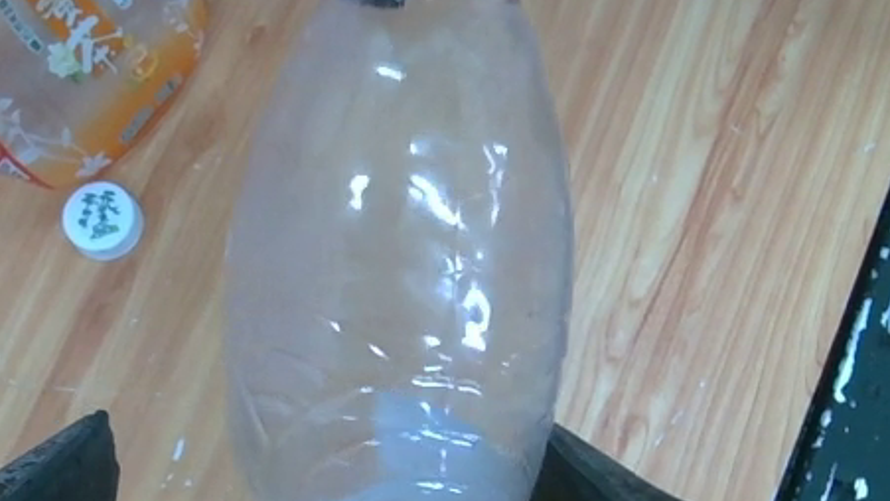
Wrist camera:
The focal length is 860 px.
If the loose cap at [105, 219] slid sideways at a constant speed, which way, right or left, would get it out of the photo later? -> right
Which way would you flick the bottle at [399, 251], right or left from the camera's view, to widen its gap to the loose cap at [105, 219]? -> right
